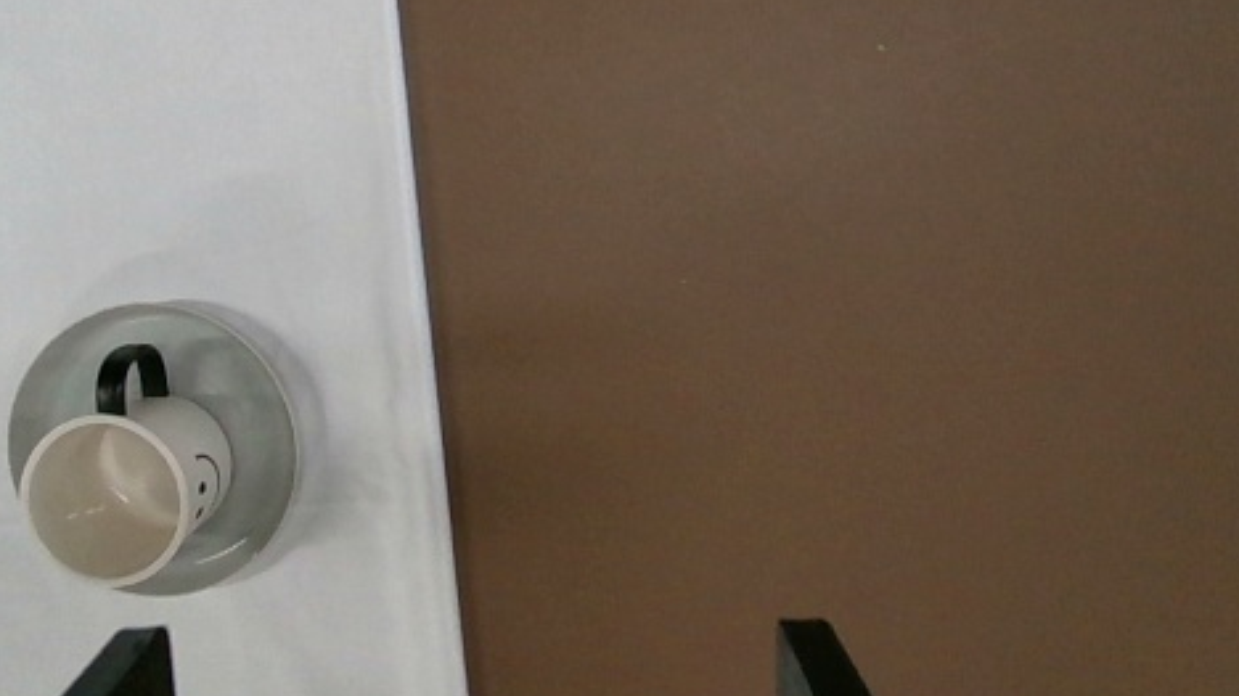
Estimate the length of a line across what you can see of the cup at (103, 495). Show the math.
Real size ≈ 11.1 cm
Edge pixels: (52, 551), (190, 402)
Apparent size = √((190 - 52)² + (551 - 402)²) = 203 px
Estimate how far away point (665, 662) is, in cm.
63.1
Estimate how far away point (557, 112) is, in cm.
61.5
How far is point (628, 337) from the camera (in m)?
0.620
